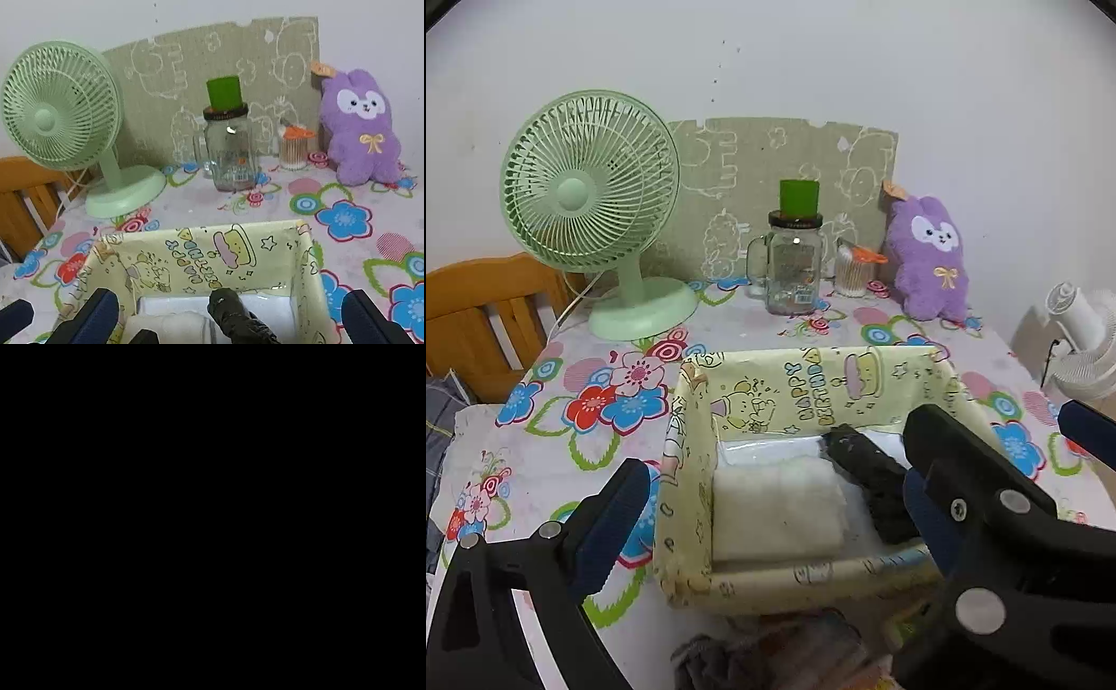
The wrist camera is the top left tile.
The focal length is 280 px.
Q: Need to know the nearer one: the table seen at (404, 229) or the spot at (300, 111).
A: table seen at (404, 229)
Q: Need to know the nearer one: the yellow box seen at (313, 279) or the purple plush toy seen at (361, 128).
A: yellow box
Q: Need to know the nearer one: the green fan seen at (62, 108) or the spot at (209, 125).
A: green fan seen at (62, 108)
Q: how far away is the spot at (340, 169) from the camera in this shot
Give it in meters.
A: 0.429
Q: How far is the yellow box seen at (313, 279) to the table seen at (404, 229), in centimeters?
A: 23.6
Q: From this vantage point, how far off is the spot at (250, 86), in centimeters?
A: 52.6
